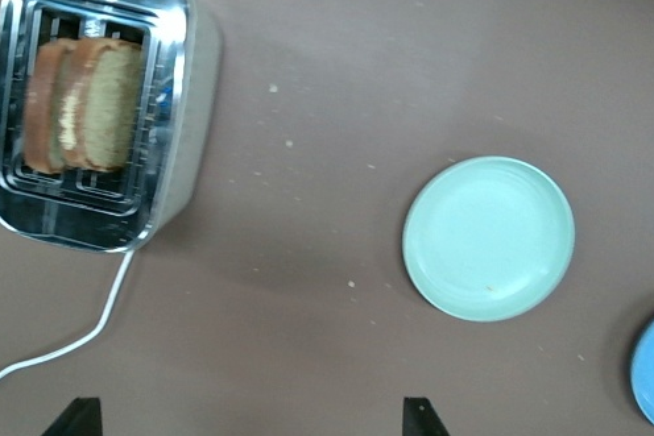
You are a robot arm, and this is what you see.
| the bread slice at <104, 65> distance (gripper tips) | 0.313m |
